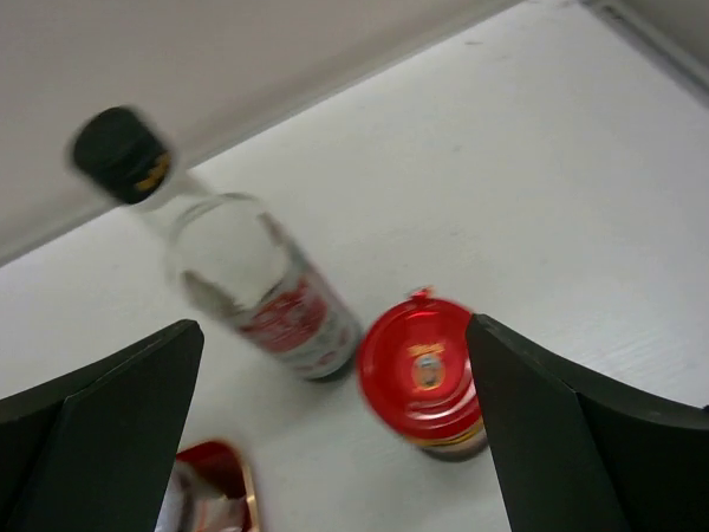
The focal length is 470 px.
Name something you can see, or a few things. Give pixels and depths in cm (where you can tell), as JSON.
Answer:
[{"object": "tall clear bottle", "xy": [258, 290]}, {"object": "red-capped jar", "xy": [423, 371], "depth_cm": 20.7}]

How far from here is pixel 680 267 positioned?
330 millimetres

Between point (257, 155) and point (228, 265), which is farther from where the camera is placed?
point (257, 155)

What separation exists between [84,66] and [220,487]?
38.4 cm

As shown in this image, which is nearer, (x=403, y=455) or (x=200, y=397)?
(x=403, y=455)

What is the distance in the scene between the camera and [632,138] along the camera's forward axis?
0.387 meters

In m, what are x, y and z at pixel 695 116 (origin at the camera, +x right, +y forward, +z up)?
(0.281, 0.382, 0.123)

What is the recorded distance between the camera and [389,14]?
481 millimetres

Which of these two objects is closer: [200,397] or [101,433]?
[101,433]

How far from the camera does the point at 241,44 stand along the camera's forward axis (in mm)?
453

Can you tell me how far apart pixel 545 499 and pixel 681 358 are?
0.277 metres

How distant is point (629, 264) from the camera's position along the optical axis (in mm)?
340

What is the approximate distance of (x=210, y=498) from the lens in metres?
0.291

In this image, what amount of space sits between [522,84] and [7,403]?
47.1 cm

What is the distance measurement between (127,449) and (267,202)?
38.0 centimetres

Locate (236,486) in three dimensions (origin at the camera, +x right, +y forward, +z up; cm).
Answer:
(-8.5, 33.3, -16.0)

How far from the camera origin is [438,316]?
8.27 inches

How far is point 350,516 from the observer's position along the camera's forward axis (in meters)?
0.313
